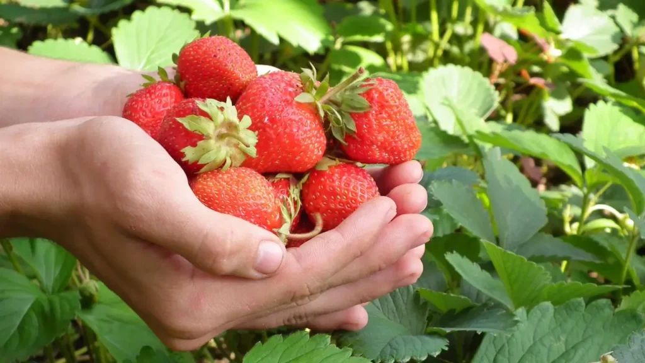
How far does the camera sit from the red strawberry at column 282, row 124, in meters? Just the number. 0.379
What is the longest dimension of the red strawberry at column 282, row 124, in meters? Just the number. 0.046
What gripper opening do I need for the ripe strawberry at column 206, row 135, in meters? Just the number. 0.031
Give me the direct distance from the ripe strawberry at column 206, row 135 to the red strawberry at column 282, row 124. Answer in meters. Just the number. 0.036
